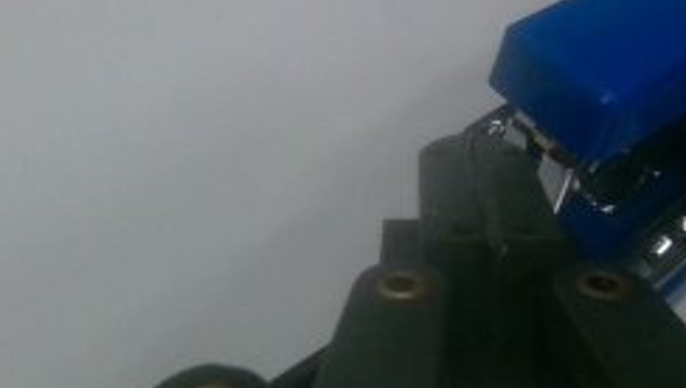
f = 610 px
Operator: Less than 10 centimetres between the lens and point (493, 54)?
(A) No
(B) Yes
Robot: A
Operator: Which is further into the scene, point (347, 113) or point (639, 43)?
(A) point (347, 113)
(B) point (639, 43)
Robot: A
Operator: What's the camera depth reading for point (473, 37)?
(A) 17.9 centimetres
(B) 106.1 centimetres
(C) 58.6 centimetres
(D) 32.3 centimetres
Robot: A
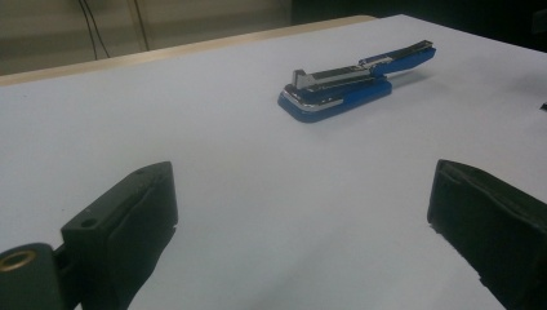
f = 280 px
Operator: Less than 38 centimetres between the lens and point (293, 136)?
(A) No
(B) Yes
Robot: B
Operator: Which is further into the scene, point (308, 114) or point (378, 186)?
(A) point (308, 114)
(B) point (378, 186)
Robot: A
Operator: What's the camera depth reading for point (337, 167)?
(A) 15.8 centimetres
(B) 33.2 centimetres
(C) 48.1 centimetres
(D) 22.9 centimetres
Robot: D
